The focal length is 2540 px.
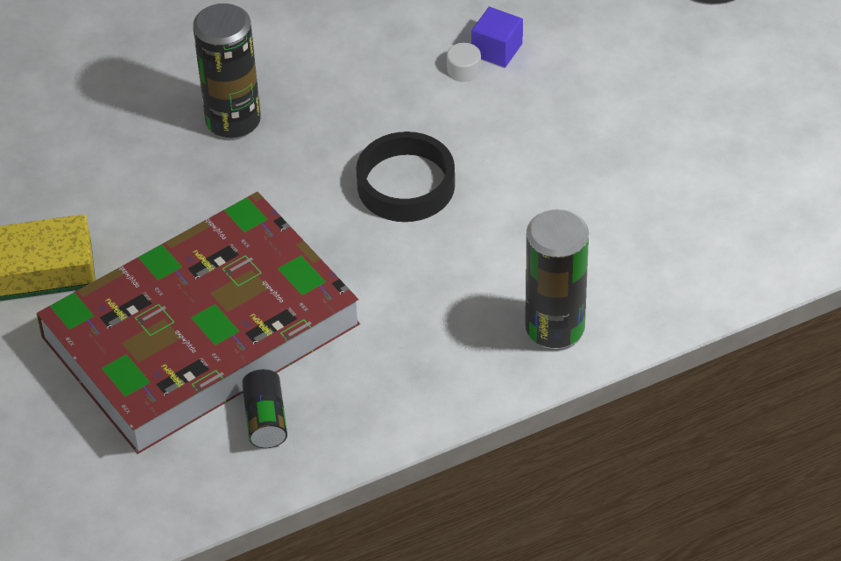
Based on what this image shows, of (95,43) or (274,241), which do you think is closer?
(274,241)

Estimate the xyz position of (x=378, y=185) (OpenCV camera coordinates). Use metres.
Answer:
(-0.040, -0.089, 2.364)

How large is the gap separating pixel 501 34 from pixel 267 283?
0.371 m

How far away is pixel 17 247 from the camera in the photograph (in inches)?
89.67

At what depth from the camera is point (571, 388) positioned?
2.208 m

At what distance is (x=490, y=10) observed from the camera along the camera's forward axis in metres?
2.454

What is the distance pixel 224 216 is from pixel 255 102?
142 mm

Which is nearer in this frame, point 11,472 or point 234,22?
point 11,472

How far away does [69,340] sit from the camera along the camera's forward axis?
221.0 centimetres

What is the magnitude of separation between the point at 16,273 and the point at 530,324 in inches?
18.13

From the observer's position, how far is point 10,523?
213.2 centimetres

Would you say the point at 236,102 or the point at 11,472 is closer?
the point at 11,472

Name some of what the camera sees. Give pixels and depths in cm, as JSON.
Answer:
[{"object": "cylinder", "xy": [463, 61], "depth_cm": 243.3}, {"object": "block", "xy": [498, 36], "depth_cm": 243.2}]

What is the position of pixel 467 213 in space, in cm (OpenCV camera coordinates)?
(4.3, -6.2, 233.9)

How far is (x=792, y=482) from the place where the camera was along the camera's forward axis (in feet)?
9.902

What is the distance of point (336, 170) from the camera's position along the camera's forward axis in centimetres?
237.7

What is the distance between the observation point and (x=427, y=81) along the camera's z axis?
244.8 cm

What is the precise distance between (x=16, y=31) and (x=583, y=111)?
568 millimetres
